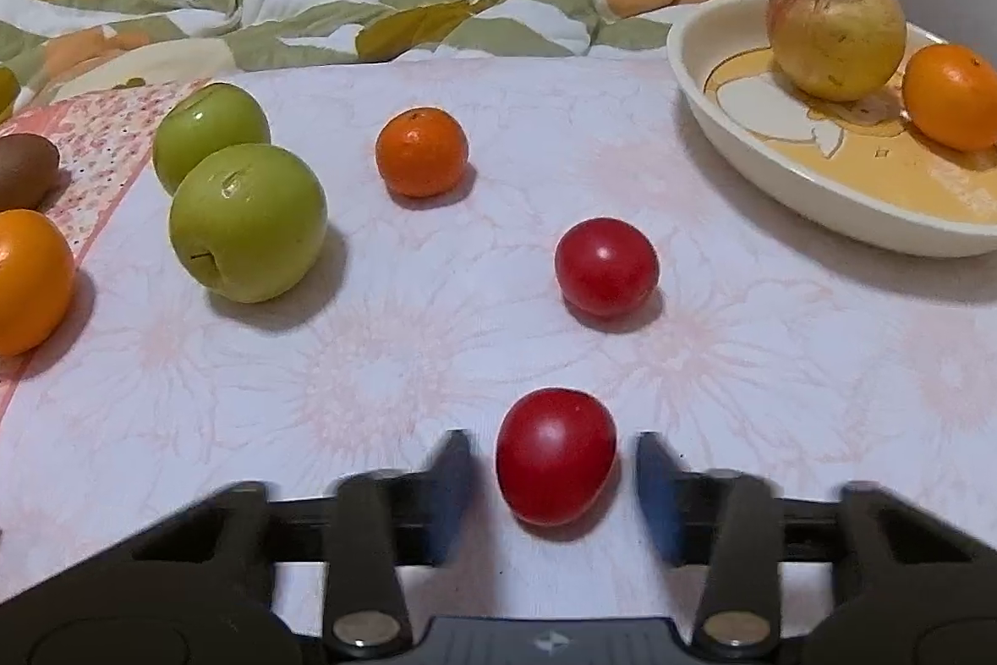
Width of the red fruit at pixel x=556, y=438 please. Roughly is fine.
3 centimetres

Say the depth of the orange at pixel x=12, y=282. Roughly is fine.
16 centimetres

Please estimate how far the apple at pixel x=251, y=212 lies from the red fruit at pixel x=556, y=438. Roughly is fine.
12 centimetres

